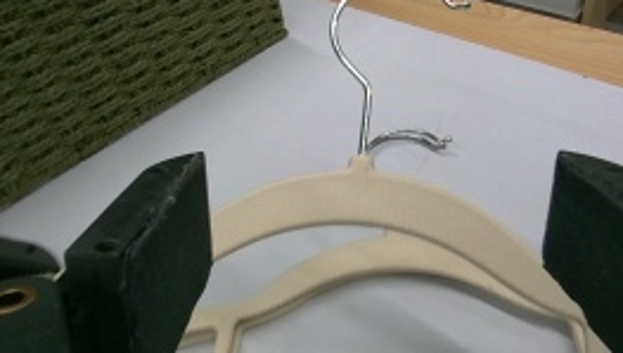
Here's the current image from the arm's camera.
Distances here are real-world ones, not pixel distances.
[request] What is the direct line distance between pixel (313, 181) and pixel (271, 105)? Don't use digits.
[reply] Twenty centimetres
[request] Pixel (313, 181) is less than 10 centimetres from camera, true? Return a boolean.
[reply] False
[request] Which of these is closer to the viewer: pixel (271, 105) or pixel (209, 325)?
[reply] Pixel (209, 325)
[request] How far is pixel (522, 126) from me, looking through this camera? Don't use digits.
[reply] Thirty centimetres
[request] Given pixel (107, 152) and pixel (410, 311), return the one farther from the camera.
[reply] Pixel (107, 152)
